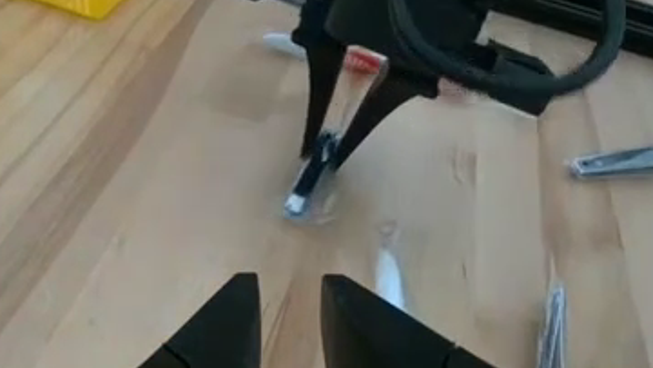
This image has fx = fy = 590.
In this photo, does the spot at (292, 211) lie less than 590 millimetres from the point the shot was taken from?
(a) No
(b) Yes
b
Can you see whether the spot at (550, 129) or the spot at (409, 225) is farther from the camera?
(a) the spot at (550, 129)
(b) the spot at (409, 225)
a
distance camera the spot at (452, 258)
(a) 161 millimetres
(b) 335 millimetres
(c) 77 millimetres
b
